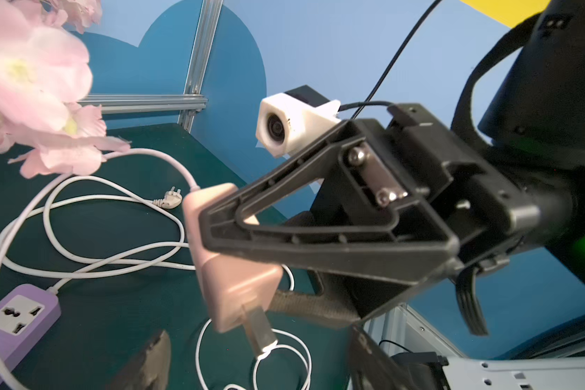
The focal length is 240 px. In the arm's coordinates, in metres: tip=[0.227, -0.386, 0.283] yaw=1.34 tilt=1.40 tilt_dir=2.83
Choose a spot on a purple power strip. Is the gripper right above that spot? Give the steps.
Purple power strip: at (25, 314)
Where the gripper would land: (258, 331)
Gap right in the picture ~ -0.170 m
Gap up in the picture ~ 0.085 m
Picture right, in the arm's axes = (cos(yaw), sin(yaw)) = (cos(1.34), sin(1.34)) = (0.229, 0.973)
Picture up, in the arm's axes = (-sin(yaw), cos(yaw)) = (-0.973, 0.229)
Move = gap right * picture right + gap up * picture up = -0.170 * (0.229, 0.973) + 0.085 * (-0.973, 0.229) = (-0.122, -0.146) m
New position = tip + move = (0.227, -0.386) + (-0.122, -0.146) = (0.105, -0.532) m
Length of the move = sqrt((-0.122)**2 + (-0.146)**2) = 0.190 m
Lined up (within 0.02 m)? 0.190 >= 0.02, so no
